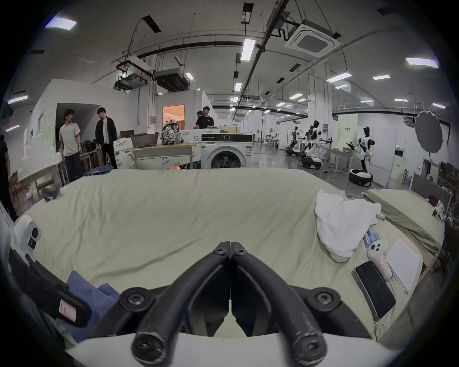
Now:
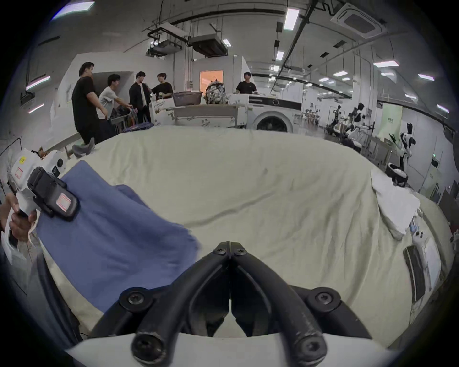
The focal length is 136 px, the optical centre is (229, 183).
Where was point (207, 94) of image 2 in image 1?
[163, 135]
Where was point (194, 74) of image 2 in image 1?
[157, 109]
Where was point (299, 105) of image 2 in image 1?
[251, 136]
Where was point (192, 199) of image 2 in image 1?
[131, 251]
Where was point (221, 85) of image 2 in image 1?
[176, 125]
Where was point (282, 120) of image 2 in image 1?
[234, 153]
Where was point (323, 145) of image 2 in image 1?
[271, 175]
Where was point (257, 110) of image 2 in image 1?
[209, 146]
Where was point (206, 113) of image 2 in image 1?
[163, 153]
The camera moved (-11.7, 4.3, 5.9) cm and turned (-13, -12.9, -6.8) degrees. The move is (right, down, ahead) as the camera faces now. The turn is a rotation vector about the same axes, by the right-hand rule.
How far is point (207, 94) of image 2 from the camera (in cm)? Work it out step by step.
Match in image 1: (163, 135)
Lens distortion: too large to triangulate
Depth by eye ~ 129.1 cm
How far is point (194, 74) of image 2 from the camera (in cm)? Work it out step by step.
Match in image 1: (157, 109)
Lens distortion: too large to triangulate
Depth by eye ~ 494.7 cm
